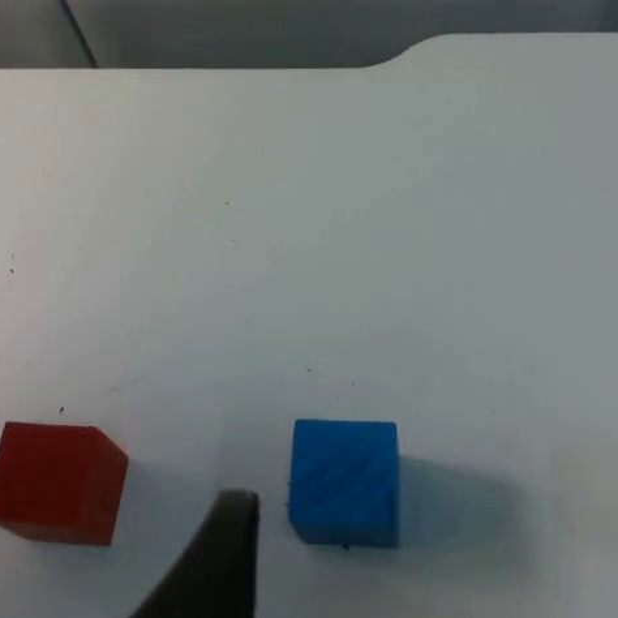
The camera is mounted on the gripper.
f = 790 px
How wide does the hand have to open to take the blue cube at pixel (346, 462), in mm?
Approx. 50 mm.

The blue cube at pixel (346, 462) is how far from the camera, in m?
Approx. 0.372 m.

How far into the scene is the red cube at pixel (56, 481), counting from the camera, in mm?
Approx. 390 mm.

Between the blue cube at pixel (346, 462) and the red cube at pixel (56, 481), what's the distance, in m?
Approx. 0.142 m.

